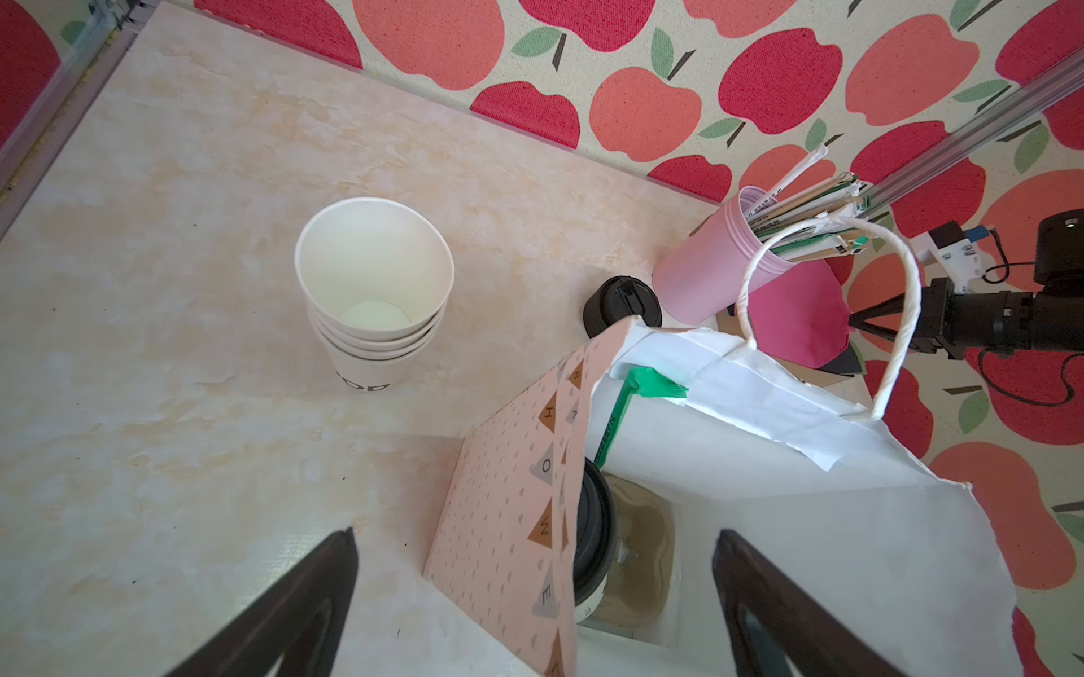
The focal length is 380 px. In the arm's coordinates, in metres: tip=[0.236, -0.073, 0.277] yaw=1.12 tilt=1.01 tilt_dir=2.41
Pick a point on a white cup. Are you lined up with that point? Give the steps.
White cup: pixel (374, 266)
Where the gripper would land, going straight down: (403, 543)
Gap right in the image ≈ -0.059 m
Gap up in the image ≈ 0.173 m
Image right, in the arm's axes = (cos(yaw), sin(yaw)) = (cos(1.12), sin(1.12)) = (0.436, 0.900)
Image up, in the arm's axes = (-sin(yaw), cos(yaw)) = (-0.900, 0.436)
Move = gap right · image right + gap up · image up = -0.059 · (0.436, 0.900) + 0.173 · (-0.900, 0.436) = (-0.181, 0.022) m
New position = tip + move = (0.236, -0.073) + (-0.181, 0.022) = (0.055, -0.051) m
Distance to move = √((-0.181)² + 0.022²) = 0.182 m
Lined up (within 0.02 m)? 0.182 ≥ 0.02, so no
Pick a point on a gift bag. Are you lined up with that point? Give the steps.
Gift bag: pixel (765, 459)
Where the gripper would land, going straight down: (403, 543)
Gap right in the image ≈ 0.192 m
Gap up in the image ≈ 0.044 m
Image right, in the arm's axes = (cos(yaw), sin(yaw)) = (cos(1.12), sin(1.12)) = (0.436, 0.900)
Image up, in the arm's axes = (-sin(yaw), cos(yaw)) = (-0.900, 0.436)
Move = gap right · image right + gap up · image up = 0.192 · (0.436, 0.900) + 0.044 · (-0.900, 0.436) = (0.044, 0.192) m
New position = tip + move = (0.236, -0.073) + (0.044, 0.192) = (0.280, 0.119) m
Distance to move = √(0.044² + 0.192²) = 0.197 m
Lined up (within 0.02 m)? 0.197 ≥ 0.02, so no
